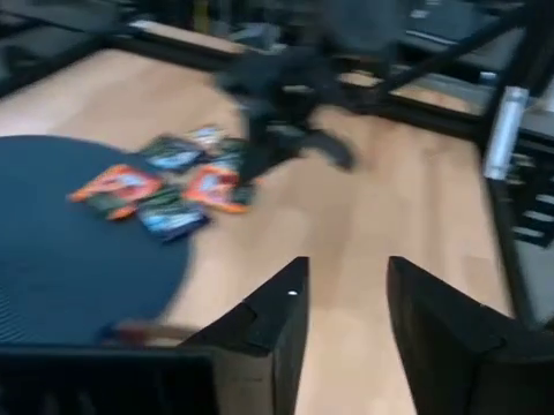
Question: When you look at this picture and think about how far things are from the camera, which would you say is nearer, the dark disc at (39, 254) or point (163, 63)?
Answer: The dark disc at (39, 254) is closer.

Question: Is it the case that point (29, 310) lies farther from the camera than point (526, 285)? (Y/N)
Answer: N

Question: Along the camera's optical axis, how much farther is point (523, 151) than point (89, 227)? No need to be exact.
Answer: That's about 22 cm.

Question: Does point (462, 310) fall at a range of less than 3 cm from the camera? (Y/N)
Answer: N

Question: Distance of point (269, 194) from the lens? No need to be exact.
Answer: I'd say 48 cm.

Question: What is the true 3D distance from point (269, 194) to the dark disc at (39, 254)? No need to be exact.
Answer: Looks like 25 cm.

